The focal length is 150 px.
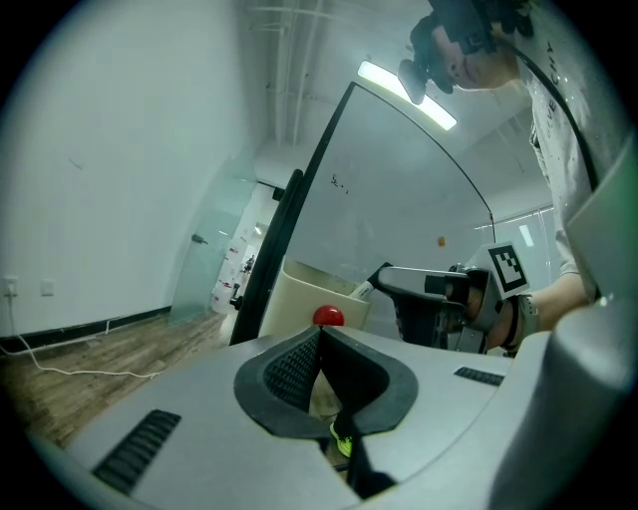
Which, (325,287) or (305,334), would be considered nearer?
(305,334)

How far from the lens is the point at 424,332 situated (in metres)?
0.171

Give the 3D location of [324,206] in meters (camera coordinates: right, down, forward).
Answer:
(0.009, -0.093, 0.289)

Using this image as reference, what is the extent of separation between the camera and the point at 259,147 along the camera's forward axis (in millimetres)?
2257

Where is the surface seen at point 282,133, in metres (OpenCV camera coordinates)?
(-0.676, -2.187, 2.281)

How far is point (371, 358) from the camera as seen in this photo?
64mm

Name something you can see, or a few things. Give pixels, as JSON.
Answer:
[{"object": "yellow-green scrap", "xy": [343, 440]}]

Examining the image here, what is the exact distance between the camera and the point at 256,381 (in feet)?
0.154

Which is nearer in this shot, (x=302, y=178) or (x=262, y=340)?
(x=262, y=340)

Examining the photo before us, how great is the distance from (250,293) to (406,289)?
0.215 metres

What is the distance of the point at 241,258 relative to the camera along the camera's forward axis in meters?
2.459

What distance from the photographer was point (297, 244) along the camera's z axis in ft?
0.868

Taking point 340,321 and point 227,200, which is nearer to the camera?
point 340,321

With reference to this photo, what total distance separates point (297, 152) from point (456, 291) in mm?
3283

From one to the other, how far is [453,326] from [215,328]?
2432 mm

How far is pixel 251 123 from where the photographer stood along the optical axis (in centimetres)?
170.9

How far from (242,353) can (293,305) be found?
8.0cm

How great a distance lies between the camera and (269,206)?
267.0 cm
